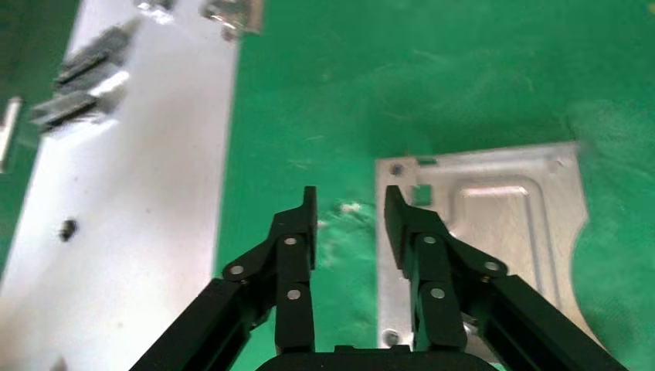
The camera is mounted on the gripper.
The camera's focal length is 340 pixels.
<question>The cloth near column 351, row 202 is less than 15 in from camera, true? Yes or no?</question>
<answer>Yes.</answer>
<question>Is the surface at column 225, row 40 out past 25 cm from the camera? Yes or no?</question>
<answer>Yes.</answer>
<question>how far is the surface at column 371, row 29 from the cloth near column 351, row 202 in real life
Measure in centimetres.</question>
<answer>14.5 cm.</answer>
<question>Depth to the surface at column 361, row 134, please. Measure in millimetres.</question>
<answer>245 mm.</answer>
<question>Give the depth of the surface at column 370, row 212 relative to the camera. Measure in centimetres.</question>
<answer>22.8 cm.</answer>
